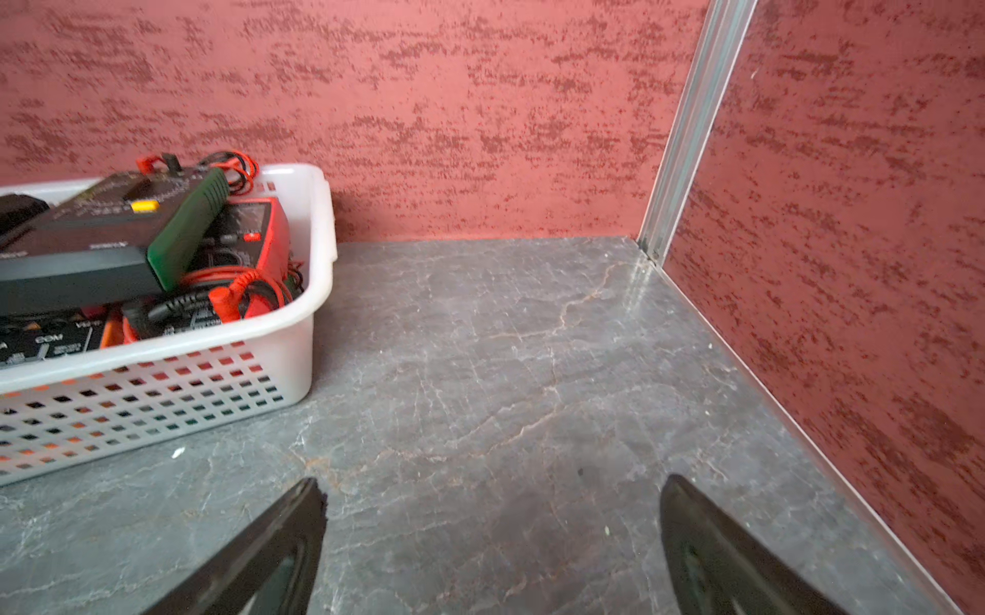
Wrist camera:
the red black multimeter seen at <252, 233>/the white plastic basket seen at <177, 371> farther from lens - the red black multimeter
